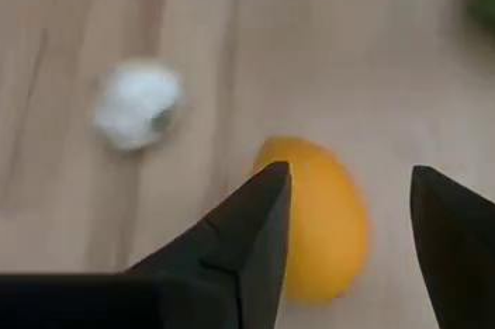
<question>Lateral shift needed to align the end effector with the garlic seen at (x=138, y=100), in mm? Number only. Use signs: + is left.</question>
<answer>97</answer>
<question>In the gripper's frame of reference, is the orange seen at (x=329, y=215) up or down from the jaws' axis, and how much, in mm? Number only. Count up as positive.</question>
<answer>-59</answer>
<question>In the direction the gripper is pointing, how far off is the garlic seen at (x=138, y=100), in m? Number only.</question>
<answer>0.115</answer>
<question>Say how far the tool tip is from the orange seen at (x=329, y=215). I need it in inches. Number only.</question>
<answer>3.7</answer>
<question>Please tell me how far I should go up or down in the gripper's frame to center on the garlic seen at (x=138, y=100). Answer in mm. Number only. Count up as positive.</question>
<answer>-22</answer>
